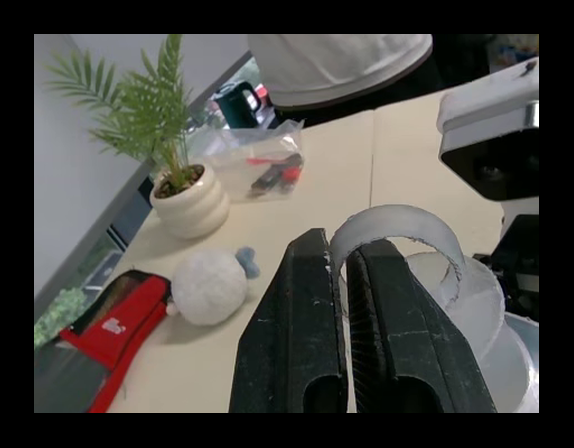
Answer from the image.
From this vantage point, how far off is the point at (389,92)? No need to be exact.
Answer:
886 millimeters
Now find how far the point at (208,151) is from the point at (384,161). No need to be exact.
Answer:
287 millimeters
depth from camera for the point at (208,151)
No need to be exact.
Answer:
714 millimeters
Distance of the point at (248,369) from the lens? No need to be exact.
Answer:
65 millimeters
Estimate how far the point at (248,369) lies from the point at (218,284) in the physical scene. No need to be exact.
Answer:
386 millimeters
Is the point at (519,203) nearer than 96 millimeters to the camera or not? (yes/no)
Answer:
no
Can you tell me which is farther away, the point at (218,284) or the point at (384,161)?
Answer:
the point at (384,161)
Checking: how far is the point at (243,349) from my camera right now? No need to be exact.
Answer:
69 millimeters
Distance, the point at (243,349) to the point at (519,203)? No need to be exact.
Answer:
142 millimeters
